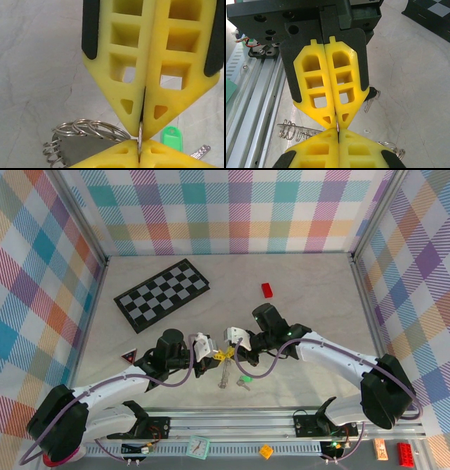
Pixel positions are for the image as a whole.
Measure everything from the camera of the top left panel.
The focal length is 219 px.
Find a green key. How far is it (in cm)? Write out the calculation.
Pixel: (171, 137)
Edges: (161, 138), (182, 138)
Span in the image = 182 - 161 = 21 px
Physical span ≈ 2.4 cm
Distance from the camera = focal length × physical span / span in the image = 219 × 2.4 / 21 = 25.0 cm
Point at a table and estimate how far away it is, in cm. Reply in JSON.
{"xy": [30, 47], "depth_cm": 34.2}
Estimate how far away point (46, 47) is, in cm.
34.3
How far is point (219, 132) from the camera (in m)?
0.25
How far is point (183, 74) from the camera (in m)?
0.09
